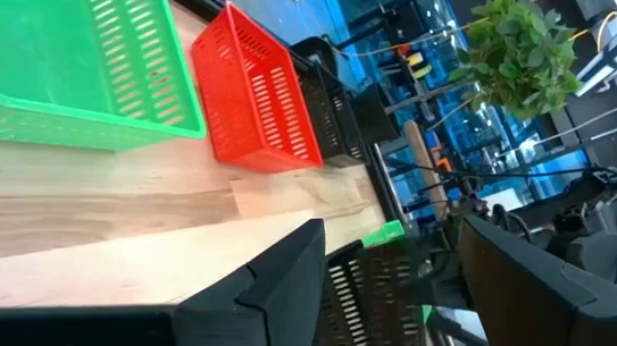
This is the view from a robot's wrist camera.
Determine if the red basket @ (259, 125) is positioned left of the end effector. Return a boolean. True
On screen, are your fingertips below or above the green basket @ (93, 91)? Below.
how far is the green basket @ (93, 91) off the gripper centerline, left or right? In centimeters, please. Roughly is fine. Left by 18 centimeters.
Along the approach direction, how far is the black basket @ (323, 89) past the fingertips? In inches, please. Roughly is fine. 17 inches.
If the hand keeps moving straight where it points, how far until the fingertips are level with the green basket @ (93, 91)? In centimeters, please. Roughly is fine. 14 centimeters.
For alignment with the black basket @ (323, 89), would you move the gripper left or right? Left.
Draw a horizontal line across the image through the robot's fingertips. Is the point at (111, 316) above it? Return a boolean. False.
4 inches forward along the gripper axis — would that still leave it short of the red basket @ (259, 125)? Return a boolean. True
